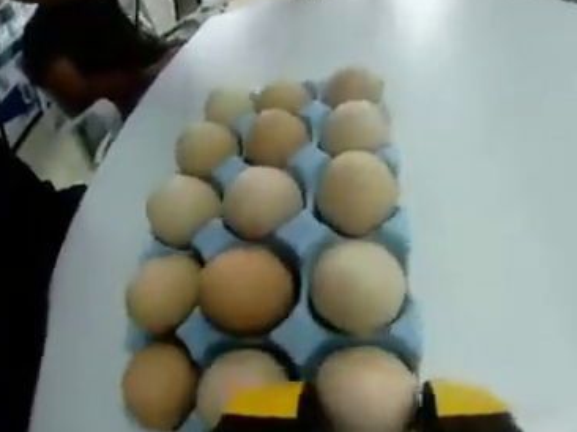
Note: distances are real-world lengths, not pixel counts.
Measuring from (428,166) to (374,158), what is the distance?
0.070m

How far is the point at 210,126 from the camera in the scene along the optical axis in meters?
0.199

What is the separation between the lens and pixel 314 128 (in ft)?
0.653

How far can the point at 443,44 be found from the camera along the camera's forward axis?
293 millimetres

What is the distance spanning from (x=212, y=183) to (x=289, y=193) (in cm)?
5.6

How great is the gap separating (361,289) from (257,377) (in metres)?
0.052

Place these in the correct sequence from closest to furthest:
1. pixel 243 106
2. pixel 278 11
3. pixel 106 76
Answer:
pixel 243 106 < pixel 278 11 < pixel 106 76

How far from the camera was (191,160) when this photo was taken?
193 mm

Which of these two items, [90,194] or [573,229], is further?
[90,194]

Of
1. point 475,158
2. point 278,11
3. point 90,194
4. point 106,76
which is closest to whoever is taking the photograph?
point 475,158

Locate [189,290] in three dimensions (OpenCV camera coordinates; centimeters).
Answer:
(-4.7, 3.4, 14.8)

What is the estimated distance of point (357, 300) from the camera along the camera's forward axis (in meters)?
0.115

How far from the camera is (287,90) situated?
0.698ft

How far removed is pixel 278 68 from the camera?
32.7 centimetres

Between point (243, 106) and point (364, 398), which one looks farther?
point (243, 106)

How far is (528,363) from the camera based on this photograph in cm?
11.2

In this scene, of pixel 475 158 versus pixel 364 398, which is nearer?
pixel 364 398

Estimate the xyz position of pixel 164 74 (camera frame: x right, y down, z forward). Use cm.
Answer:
(-18.5, -19.6, 42.0)

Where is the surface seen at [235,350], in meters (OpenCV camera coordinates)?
(-0.024, 0.055, 0.129)

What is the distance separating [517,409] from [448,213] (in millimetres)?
114

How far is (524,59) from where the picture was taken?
0.253 m

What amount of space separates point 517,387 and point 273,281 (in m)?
0.121

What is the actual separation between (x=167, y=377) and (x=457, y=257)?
15.2cm
